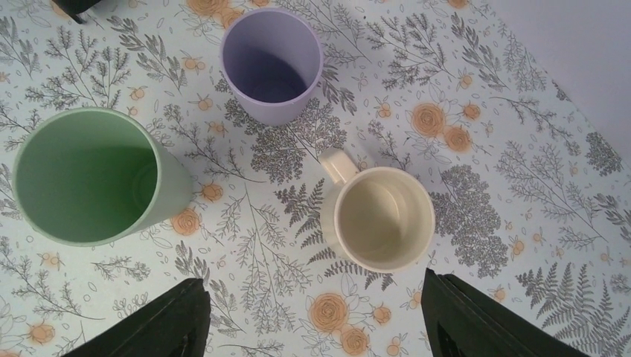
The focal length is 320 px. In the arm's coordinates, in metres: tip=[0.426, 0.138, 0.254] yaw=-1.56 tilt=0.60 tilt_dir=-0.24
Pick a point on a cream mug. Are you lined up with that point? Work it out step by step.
Cream mug: at (383, 219)
Where the gripper would land if lowered vertically: (287, 244)
Error right in the image ≈ 0.102 m
Error up in the image ≈ 0.026 m
Image right, in the arm's axes = (cos(yaw), sin(yaw)) = (cos(-1.56), sin(-1.56)) = (0.011, -1.000)
Image up, in the arm's axes = (-sin(yaw), cos(yaw)) = (1.000, 0.011)
Move = error right × image right + error up × image up = 0.102 × (0.011, -1.000) + 0.026 × (1.000, 0.011) = (0.027, -0.102) m
New position = tip + move = (0.426, 0.138) + (0.027, -0.102) = (0.453, 0.036) m
Length of the move = √(0.027² + (-0.102)²) = 0.106 m
Lined up (within 0.02 m)? 0.106 ≥ 0.02, so no
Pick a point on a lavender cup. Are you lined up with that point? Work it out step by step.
Lavender cup: at (271, 56)
Where the gripper would land if lowered vertically: (287, 244)
Error right in the image ≈ -0.019 m
Error up in the image ≈ 0.178 m
Image right, in the arm's axes = (cos(yaw), sin(yaw)) = (cos(-1.56), sin(-1.56)) = (0.011, -1.000)
Image up, in the arm's axes = (-sin(yaw), cos(yaw)) = (1.000, 0.011)
Move = error right × image right + error up × image up = -0.019 × (0.011, -1.000) + 0.178 × (1.000, 0.011) = (0.178, 0.021) m
New position = tip + move = (0.426, 0.138) + (0.178, 0.021) = (0.604, 0.159) m
Length of the move = √(0.178² + 0.021²) = 0.179 m
Lined up (within 0.02 m)? 0.179 ≥ 0.02, so no
